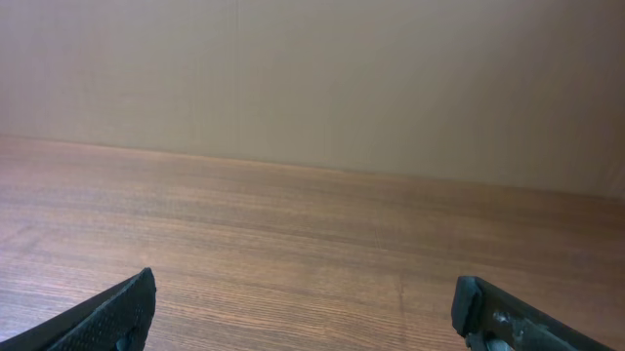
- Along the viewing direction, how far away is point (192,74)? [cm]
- approximately 60.0 centimeters
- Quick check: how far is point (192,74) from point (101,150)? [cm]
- approximately 26.1 centimeters
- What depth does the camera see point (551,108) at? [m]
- approximately 0.546 meters
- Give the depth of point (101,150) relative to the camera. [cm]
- approximately 65.6 centimeters
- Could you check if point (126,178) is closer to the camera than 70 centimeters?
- yes
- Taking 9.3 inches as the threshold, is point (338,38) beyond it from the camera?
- yes
